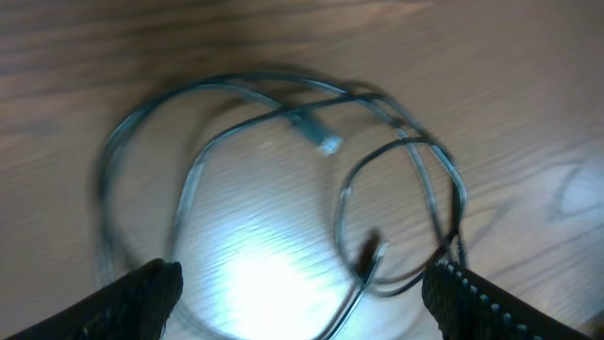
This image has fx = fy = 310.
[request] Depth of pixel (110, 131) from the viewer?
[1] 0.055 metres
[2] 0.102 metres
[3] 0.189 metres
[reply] 3
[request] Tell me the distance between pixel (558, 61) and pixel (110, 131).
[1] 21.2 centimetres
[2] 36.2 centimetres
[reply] 2
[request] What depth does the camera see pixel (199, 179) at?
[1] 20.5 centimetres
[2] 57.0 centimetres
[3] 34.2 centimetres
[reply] 1
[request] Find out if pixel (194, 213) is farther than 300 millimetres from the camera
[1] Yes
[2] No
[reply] 2
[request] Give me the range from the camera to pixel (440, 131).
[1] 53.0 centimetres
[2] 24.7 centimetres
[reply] 2
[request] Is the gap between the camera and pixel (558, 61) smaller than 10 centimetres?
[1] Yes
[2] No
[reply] 2
